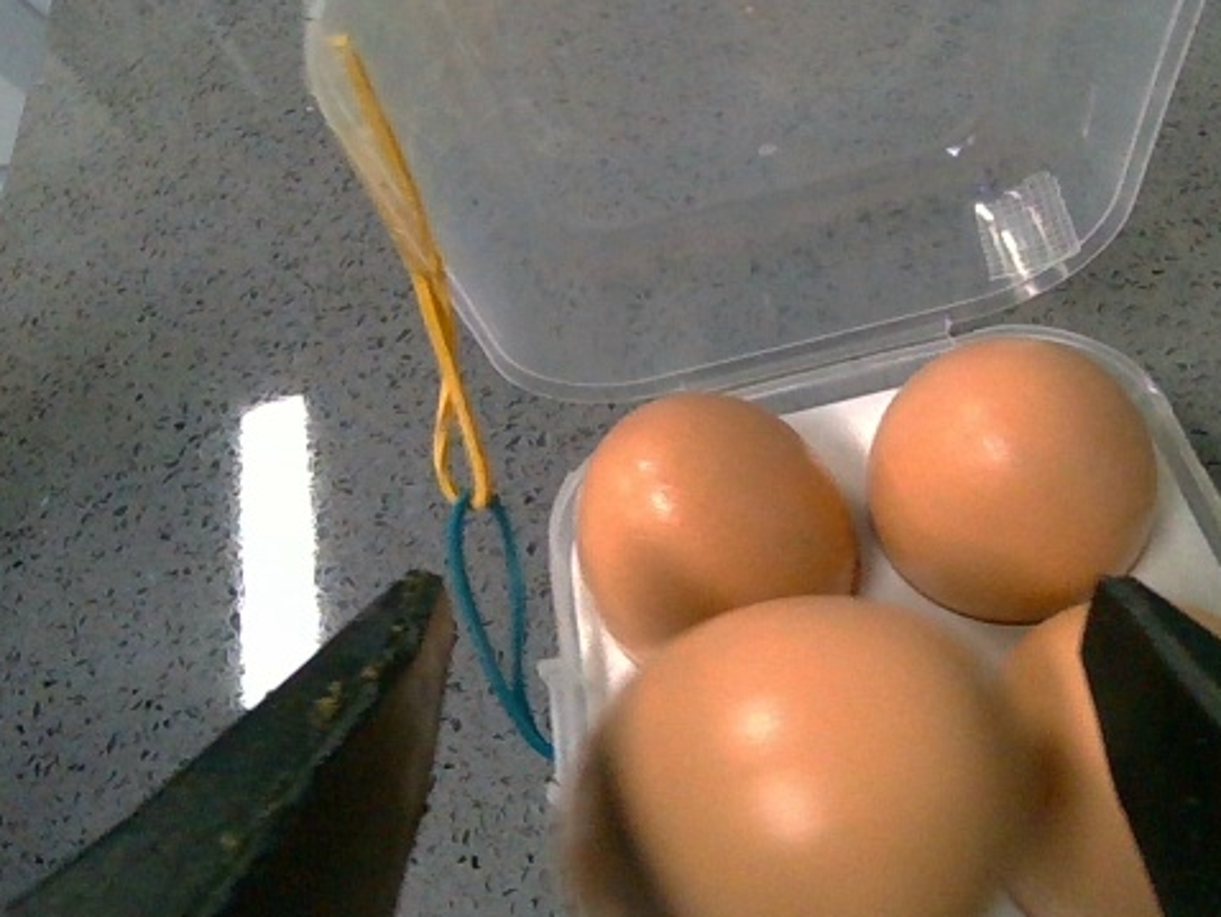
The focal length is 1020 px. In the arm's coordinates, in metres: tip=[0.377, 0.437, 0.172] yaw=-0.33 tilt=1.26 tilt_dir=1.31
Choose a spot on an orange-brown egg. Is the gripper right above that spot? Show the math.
Orange-brown egg: pixel (811, 798)
Spot straight below the gripper: (754, 622)
Offset right in the image ≈ 0.004 m
Offset up in the image ≈ -0.019 m
Image right, in the arm's axes = (cos(yaw), sin(yaw)) = (cos(-0.33), sin(-0.33)) = (0.946, -0.324)
Image up, in the arm's axes = (-sin(yaw), cos(yaw)) = (0.324, 0.946)
Move = offset right * image right + offset up * image up = 0.004 * (0.946, -0.324) + (-0.019) * (0.324, 0.946) = (-0.002, -0.019) m
New position = tip + move = (0.377, 0.437) + (-0.002, -0.019) = (0.375, 0.418) m
Length of the move = sqrt((-0.002)^2 + (-0.019)^2) = 0.019 m
Lined up (within 0.02 m)? 0.019 < 0.02, so yes
